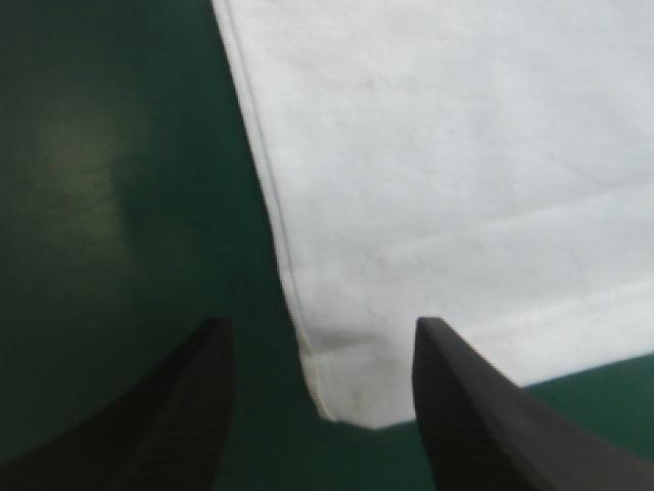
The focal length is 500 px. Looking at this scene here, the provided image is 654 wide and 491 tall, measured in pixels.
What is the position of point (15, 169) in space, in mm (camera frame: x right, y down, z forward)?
(-75, -12, 124)

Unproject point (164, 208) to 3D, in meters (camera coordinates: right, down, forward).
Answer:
(-0.042, -0.003, 0.135)

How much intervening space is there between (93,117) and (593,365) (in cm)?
15.8

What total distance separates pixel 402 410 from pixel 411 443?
14mm

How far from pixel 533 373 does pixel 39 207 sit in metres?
0.148

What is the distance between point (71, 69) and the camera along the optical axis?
122mm

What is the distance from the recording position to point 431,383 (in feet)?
0.339

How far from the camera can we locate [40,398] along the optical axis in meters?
0.147

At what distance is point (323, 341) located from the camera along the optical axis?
148 millimetres

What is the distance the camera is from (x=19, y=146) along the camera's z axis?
0.122m

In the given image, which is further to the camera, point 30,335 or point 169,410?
point 30,335

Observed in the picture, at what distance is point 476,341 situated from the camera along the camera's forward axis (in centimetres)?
15.4

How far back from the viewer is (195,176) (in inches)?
5.29

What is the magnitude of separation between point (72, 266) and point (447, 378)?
10.0 cm

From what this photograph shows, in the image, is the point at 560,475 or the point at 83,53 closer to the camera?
the point at 560,475

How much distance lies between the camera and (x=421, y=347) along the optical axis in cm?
11.0

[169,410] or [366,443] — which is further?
[366,443]

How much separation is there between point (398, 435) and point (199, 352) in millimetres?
90

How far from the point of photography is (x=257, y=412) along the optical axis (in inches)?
6.07

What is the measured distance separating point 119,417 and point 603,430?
0.503 feet

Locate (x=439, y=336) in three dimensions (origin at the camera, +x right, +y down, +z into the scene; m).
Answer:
(0.024, 0.024, 0.104)
